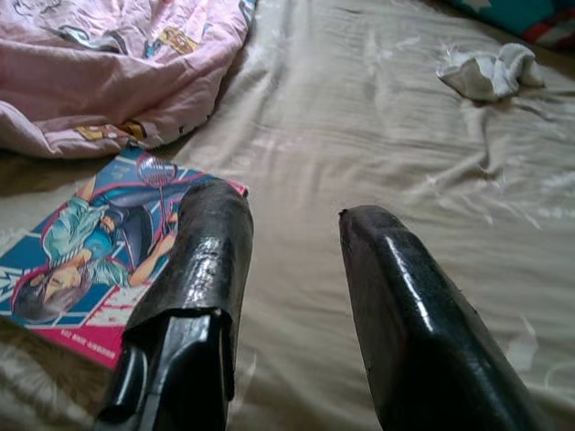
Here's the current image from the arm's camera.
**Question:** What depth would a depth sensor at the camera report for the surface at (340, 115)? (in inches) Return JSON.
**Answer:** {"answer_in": 21.0}

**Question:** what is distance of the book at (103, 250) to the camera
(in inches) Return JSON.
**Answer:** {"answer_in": 13.0}

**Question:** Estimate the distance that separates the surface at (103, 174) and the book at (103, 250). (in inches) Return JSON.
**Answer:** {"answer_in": 3.9}

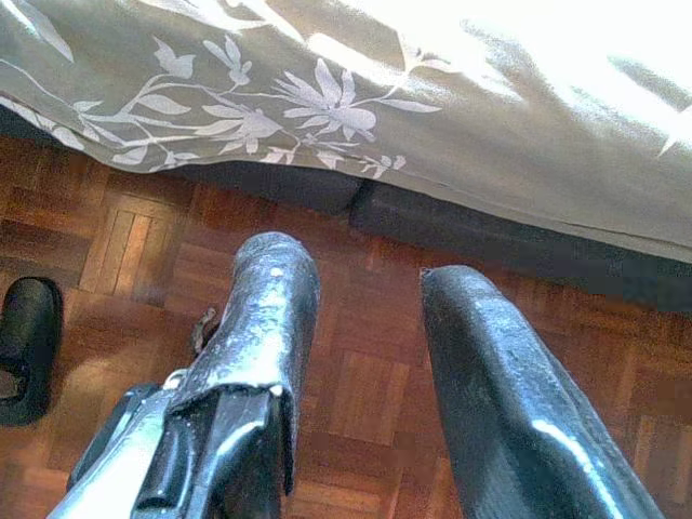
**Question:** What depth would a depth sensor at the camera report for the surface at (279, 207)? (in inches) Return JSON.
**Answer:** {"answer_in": 27.6}

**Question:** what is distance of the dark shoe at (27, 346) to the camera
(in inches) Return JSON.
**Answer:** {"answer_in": 24.9}

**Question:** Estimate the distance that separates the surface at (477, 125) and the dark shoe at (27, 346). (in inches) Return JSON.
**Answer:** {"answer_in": 26.9}

